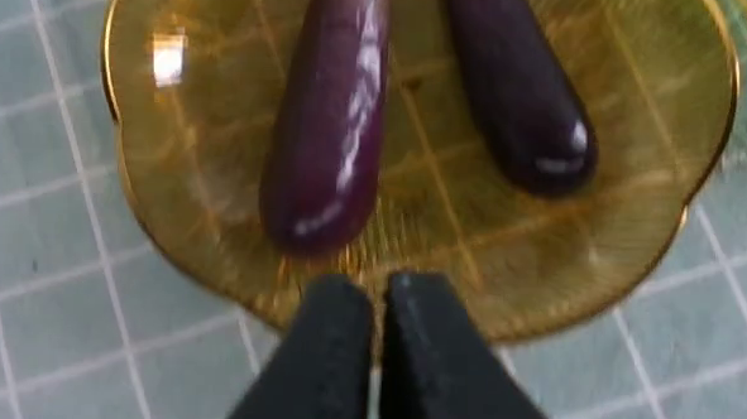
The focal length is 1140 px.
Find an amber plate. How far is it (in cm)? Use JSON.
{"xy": [545, 259], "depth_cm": 44.3}
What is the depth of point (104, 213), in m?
0.471
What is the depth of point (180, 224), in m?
0.429
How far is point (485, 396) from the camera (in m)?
0.089
